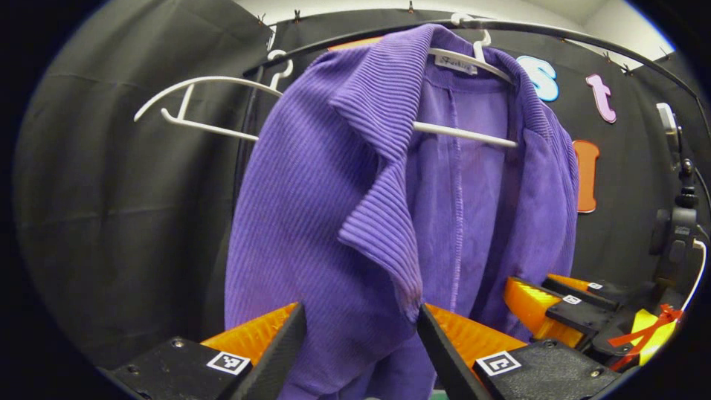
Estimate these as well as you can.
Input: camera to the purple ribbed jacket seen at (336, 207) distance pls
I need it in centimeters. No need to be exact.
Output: The camera is 14 cm from the purple ribbed jacket seen at (336, 207).
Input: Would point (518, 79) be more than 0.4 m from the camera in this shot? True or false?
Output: False
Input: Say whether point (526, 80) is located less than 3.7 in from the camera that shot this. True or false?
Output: False
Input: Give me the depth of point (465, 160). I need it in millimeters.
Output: The depth is 197 mm.
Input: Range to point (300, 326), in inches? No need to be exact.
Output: It's roughly 5 in from the lens.
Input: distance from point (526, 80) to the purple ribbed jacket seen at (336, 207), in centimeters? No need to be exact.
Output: Roughly 23 cm in a straight line.
